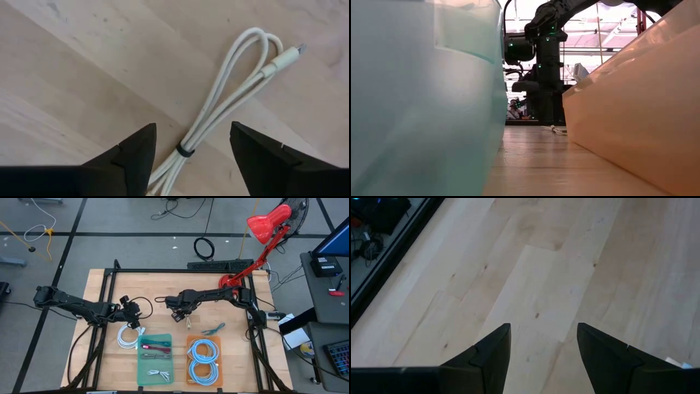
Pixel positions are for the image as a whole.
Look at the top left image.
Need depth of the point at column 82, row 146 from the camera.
Approx. 12.8 cm.
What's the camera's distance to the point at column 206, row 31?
Approx. 11.1 cm.
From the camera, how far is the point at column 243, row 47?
Approx. 11.6 cm.
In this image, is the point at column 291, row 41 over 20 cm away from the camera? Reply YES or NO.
NO.
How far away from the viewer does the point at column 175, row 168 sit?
Approx. 13.9 cm.
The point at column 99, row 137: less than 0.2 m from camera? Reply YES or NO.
YES.
